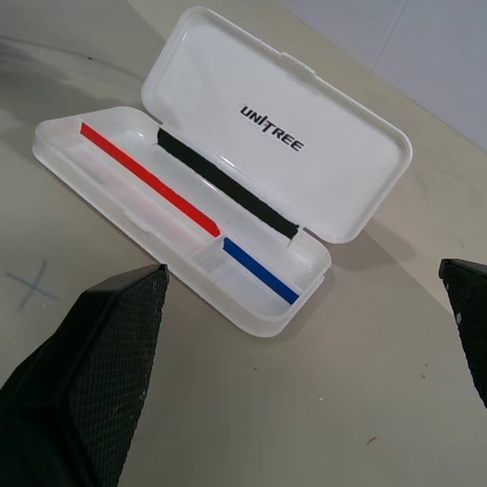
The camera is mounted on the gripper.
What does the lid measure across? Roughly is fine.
3 inches
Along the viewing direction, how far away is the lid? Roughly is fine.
10 inches
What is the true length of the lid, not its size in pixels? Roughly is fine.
7 inches
